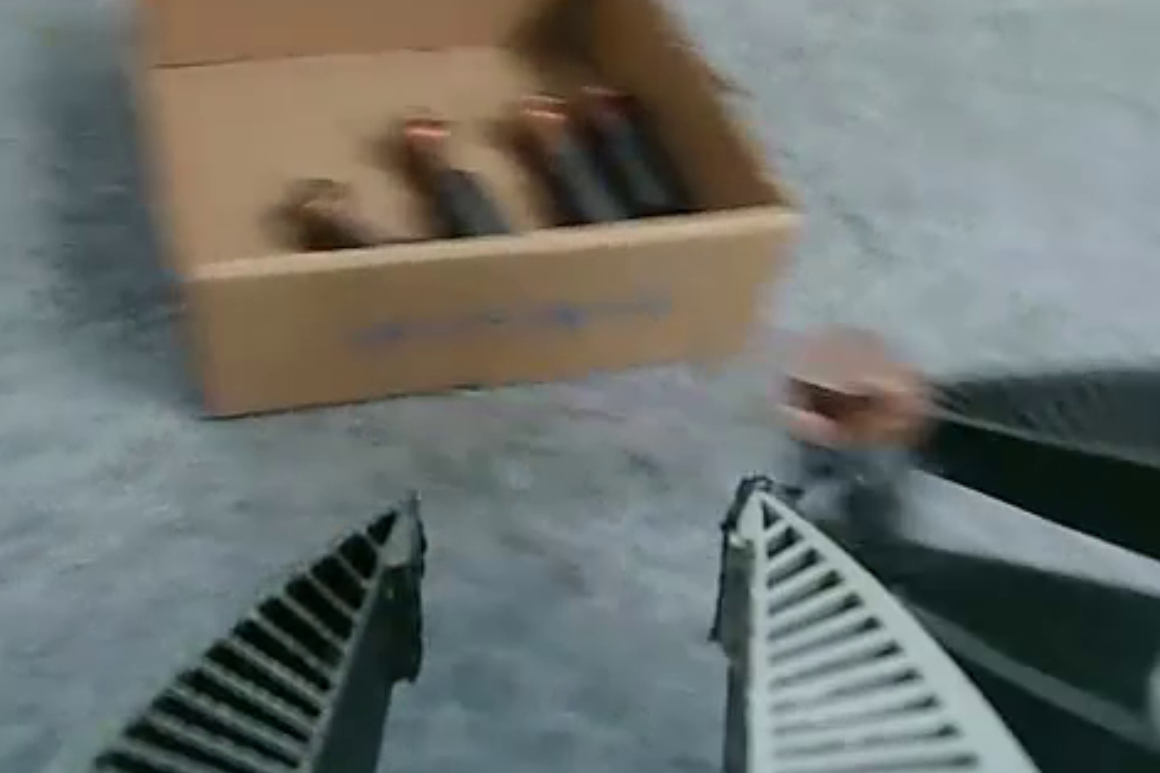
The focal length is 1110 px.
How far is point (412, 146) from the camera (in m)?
0.339
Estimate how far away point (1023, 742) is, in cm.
13.4
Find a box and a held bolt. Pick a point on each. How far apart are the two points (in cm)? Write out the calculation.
Box: pixel (444, 326), depth ~ 27.3 cm
Held bolt: pixel (841, 400), depth ~ 15.7 cm
Difference across the image ~ 6.2 cm
Depth difference = 27.3 - 15.7 = 11.6 cm
Distance = sqrt(difference across the image**2 + depth difference**2) = sqrt(6.2**2 + 11.6**2) = 13.2 cm
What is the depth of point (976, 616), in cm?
14.8
